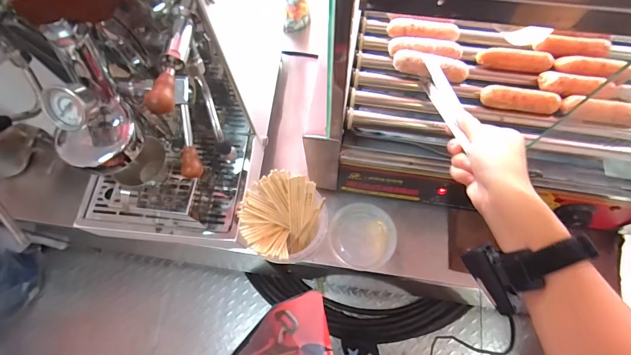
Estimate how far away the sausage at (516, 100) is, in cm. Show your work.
Edge pixels: (479, 95), (560, 105)
Real span ≈ 11.5 cm
Span in pixels = √((560 − 479)² + (105 − 95)²) = 82 px
Focal length ≈ 340 px
Distance from the camera = focal length × real span ÷ span in pixels = 340 × 11.5 ÷ 82 = 47.7 cm
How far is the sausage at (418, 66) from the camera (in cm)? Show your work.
Edge pixels: (392, 58), (469, 74)
Real span ≈ 11.5 cm
Span in pixels = √((469 − 392)² + (74 − 58)²) = 79 px
Distance from the camera = focal length × real span ÷ span in pixels = 340 × 11.5 ÷ 79 = 49.5 cm
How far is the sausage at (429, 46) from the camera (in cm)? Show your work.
Edge pixels: (388, 45), (462, 49)
Real span ≈ 11.4 cm
Span in pixels = √((462 − 388)² + (49 − 45)²) = 74 px
Distance from the camera = focal length × real span ÷ span in pixels = 340 × 11.4 ÷ 74 = 52.4 cm
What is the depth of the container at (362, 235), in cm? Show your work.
Edge pixels: (328, 235), (397, 235)
Real span ≈ 12.3 cm
Span in pixels = 397 − 328 = 69 px
Distance from the camera = focal length × real span ÷ span in pixels = 340 × 12.3 ÷ 69 = 60.6 cm
